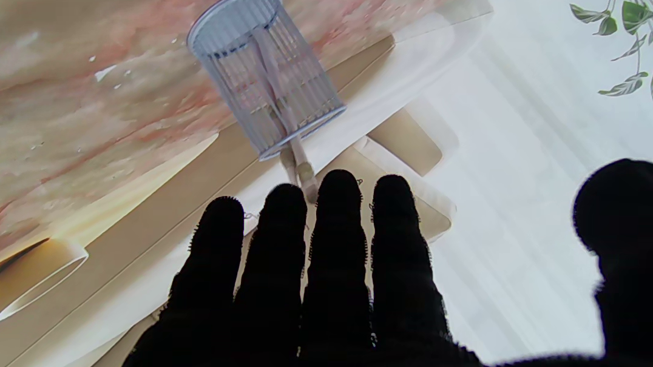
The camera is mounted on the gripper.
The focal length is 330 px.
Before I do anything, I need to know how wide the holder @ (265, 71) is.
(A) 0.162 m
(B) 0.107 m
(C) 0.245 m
(B)
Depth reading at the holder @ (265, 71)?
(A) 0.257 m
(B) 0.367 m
(A)
